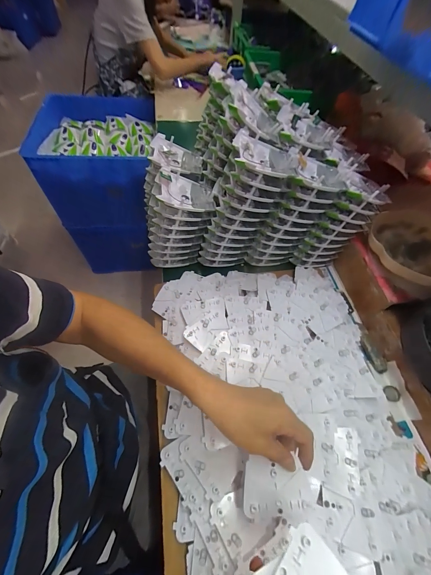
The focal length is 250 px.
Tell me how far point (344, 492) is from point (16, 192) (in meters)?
2.298

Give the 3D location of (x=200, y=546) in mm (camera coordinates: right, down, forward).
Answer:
(-19, 326, 310)

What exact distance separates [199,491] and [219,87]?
2.098ft

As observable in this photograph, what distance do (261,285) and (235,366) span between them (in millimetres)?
178

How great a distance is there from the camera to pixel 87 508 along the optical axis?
0.332m

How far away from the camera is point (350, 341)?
460mm

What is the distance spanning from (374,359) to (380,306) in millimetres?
104

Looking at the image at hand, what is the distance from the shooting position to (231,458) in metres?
0.344

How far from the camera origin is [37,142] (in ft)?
2.911

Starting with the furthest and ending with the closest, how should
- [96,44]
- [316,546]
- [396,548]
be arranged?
1. [96,44]
2. [396,548]
3. [316,546]

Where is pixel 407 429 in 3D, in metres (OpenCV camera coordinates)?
(0.333, 0.247, 0.428)

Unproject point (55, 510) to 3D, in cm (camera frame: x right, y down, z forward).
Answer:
(-18.4, 25.7, 28.4)

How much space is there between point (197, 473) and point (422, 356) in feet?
1.343

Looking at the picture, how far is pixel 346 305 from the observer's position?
0.532 metres

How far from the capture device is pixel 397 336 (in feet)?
1.509

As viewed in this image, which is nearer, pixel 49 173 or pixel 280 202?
pixel 280 202

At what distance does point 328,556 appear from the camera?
0.714 feet

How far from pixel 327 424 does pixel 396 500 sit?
0.404 ft

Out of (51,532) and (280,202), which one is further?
(280,202)

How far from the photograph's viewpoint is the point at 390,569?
0.982 ft

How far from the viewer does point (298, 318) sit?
464 millimetres

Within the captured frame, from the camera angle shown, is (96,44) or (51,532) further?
(96,44)

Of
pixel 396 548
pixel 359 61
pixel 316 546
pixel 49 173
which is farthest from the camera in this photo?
pixel 49 173
